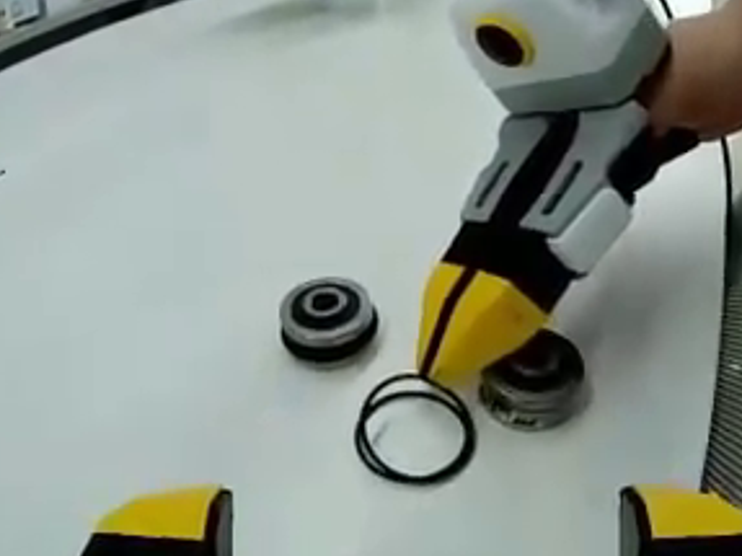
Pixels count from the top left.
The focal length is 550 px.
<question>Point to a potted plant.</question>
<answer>This image doesn't seem to have a potted plant in it.</answer>
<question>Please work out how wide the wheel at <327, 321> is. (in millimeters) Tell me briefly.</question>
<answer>Around 43 millimetres across.</answer>
